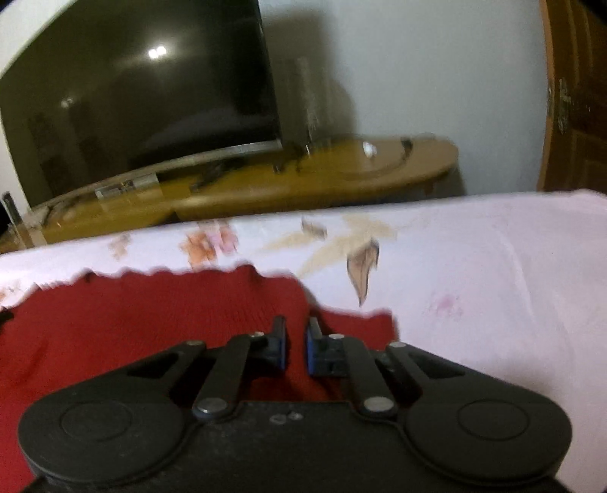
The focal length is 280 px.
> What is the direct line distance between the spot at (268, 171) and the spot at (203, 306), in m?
0.58 m
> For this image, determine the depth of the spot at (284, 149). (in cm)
81 cm
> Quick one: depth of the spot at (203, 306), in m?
0.17 m
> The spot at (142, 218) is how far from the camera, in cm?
62 cm
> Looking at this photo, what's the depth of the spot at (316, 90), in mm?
699 mm
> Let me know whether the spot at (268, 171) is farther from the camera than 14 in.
yes
